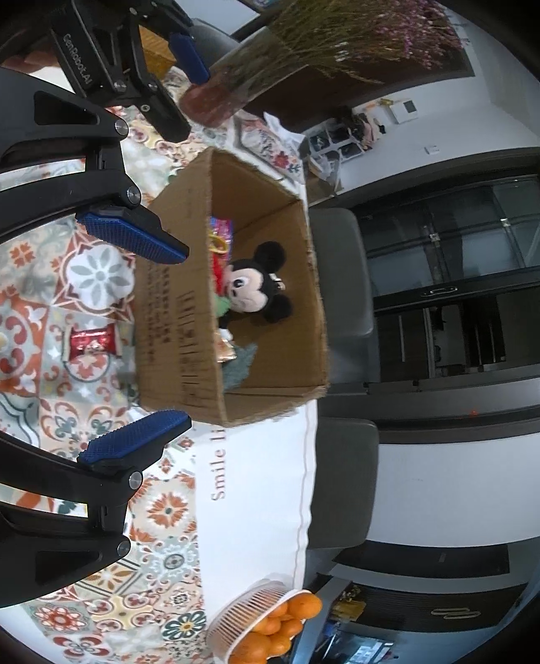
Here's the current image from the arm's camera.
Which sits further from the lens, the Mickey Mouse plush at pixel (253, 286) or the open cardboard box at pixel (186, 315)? Mickey Mouse plush
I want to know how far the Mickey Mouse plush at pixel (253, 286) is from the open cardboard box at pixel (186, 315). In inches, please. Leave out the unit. 4.3
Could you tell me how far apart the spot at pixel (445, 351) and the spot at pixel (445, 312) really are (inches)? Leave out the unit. 20.9
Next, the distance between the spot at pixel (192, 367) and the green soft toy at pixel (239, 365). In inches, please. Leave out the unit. 4.0
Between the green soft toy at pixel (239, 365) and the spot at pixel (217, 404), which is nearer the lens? spot at pixel (217, 404)
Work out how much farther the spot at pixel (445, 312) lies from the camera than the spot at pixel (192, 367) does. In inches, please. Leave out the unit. 101.4
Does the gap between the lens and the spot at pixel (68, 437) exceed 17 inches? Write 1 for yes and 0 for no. 0
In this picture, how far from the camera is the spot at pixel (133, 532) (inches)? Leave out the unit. 8.4
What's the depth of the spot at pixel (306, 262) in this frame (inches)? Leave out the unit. 11.0
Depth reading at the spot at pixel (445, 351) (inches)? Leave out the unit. 106.3
